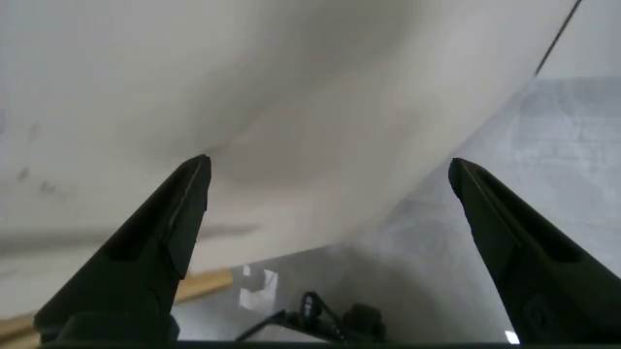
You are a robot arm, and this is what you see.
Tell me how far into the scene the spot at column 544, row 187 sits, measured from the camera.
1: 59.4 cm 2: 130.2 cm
1
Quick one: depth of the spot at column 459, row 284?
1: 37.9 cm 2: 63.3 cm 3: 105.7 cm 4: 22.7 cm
2
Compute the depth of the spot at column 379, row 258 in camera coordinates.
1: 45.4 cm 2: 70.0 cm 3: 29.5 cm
2
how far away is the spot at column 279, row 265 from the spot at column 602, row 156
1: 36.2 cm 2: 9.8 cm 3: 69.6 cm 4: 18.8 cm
3
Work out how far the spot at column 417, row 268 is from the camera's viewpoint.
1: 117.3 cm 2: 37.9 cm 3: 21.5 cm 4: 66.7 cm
4
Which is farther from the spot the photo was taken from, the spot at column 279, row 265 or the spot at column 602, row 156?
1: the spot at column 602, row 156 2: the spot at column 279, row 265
2
